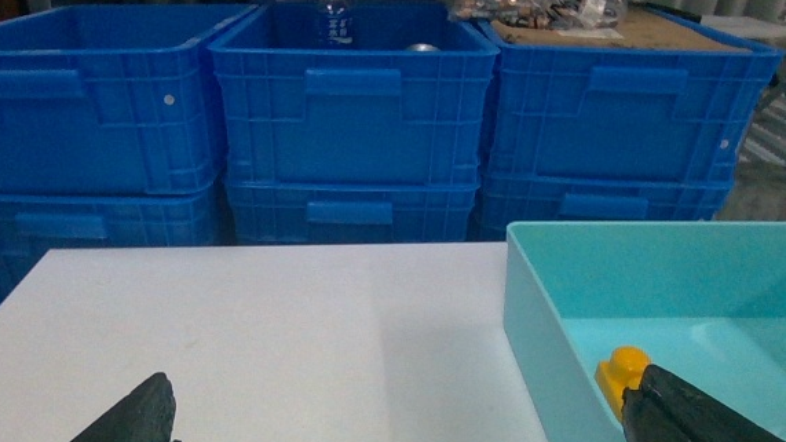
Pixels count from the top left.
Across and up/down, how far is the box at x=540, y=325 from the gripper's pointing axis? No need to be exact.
right 121 mm, down 175 mm
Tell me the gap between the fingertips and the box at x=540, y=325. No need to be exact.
319 mm
